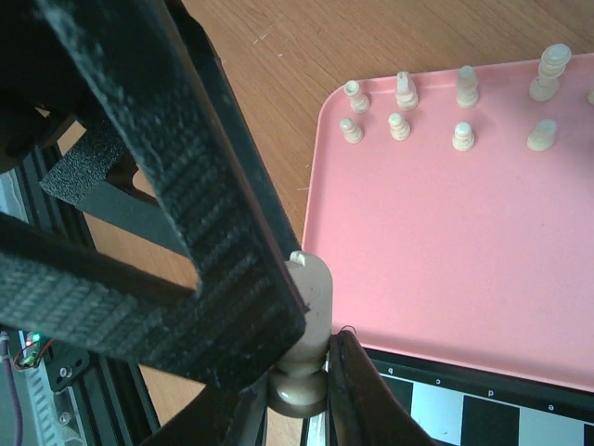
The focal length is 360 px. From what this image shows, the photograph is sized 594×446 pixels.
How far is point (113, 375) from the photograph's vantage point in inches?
14.94

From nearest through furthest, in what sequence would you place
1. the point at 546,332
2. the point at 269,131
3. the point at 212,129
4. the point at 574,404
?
the point at 212,129, the point at 574,404, the point at 546,332, the point at 269,131

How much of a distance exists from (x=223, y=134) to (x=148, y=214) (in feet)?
0.23

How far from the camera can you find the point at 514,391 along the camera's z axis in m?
0.22

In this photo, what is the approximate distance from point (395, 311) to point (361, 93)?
0.585ft

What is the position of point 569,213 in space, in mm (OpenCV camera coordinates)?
(184, -6, 243)

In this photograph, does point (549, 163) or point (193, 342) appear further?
point (549, 163)

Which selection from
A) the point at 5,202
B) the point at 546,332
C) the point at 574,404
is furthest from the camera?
the point at 5,202

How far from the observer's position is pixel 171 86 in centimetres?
4.3

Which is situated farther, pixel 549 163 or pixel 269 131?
pixel 269 131

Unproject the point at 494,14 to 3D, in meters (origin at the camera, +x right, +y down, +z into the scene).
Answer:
(0.160, -0.169, 0.293)

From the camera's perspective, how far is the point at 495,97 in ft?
0.91

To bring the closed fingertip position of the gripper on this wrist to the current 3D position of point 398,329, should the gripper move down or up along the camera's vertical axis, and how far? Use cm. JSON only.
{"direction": "down", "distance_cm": 4.6}

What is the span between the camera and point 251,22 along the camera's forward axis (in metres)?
0.40

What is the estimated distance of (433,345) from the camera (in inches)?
10.21

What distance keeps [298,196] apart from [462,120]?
14.9cm

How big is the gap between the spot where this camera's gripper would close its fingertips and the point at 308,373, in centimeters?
1.0

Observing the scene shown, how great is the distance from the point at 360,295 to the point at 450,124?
0.15m

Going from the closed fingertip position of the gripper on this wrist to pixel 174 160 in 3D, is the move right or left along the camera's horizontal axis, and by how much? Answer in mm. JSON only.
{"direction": "left", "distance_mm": 16}

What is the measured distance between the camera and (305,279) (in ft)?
0.28

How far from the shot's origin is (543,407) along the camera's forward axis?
0.712 ft

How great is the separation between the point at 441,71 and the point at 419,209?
0.11 meters

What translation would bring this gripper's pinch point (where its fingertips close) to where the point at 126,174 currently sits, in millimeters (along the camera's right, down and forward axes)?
(-56, -49, 20)

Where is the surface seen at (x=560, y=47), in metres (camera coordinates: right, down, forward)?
(0.162, -0.107, 0.222)

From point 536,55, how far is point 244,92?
0.26m

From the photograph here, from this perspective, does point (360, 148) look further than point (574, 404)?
Yes

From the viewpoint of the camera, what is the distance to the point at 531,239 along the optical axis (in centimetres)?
24.9
